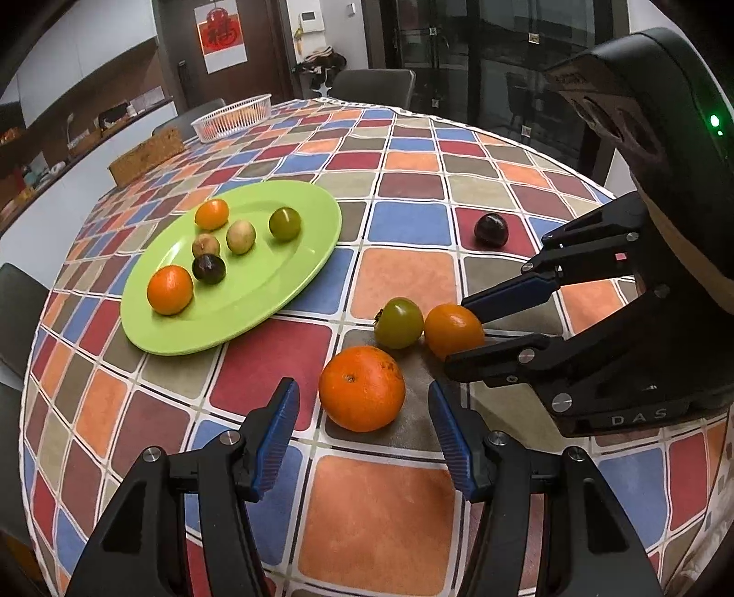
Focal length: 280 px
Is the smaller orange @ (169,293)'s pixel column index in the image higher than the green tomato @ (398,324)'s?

no

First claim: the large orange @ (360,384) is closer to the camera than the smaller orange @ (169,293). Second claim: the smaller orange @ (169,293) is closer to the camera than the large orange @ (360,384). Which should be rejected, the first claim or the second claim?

the second claim

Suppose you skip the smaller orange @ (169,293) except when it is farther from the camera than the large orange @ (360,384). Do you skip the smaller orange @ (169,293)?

no

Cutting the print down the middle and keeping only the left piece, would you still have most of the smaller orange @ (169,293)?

yes

